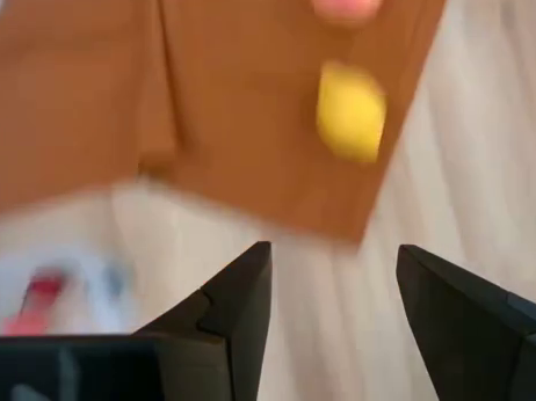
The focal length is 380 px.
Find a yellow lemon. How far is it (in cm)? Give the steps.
Position in the image: (350, 107)
Edges: (318, 108), (384, 117)
Size in pixels = sqrt((384 - 318)**2 + (117 - 108)**2) = 67 px
Real size ~ 4.3 cm
Depth = focal length * real size / size in pixels = 380 * 4.3 / 67 = 24.4 cm
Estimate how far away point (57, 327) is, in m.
0.307
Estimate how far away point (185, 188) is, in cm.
29.0
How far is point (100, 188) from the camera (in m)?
0.299
